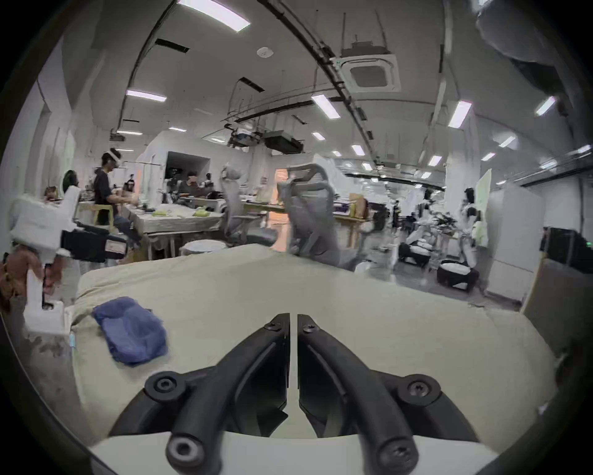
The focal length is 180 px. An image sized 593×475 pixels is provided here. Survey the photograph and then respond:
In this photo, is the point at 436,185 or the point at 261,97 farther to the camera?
the point at 436,185

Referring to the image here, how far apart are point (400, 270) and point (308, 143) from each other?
6.389 m

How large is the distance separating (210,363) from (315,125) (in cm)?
786.7

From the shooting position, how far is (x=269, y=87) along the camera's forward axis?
14.624 ft

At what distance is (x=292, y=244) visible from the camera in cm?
114.5

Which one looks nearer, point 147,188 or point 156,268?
point 156,268

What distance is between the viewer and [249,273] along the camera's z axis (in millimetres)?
769

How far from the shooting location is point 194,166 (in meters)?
5.696

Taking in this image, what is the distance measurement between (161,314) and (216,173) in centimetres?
710.3

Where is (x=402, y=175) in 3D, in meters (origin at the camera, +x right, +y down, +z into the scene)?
(4.547, -2.665, 6.366)

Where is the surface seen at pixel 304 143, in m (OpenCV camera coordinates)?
(0.334, -4.011, 6.827)

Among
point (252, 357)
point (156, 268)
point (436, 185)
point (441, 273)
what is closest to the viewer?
point (252, 357)

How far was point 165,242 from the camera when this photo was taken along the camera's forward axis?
4.492 ft

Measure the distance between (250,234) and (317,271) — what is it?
3.034ft

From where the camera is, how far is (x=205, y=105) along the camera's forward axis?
4.716m

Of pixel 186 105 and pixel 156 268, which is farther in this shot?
pixel 186 105

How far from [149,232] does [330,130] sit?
23.571 feet

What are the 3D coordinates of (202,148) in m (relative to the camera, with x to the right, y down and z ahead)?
(-3.594, -3.400, 5.577)

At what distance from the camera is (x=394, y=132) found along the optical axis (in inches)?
213.74

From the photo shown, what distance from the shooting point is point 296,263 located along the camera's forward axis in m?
0.999

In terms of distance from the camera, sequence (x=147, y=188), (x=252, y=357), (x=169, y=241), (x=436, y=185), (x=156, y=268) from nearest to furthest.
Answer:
(x=252, y=357) < (x=156, y=268) < (x=169, y=241) < (x=147, y=188) < (x=436, y=185)

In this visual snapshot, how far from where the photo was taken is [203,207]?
2833 mm

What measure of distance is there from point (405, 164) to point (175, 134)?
9131mm
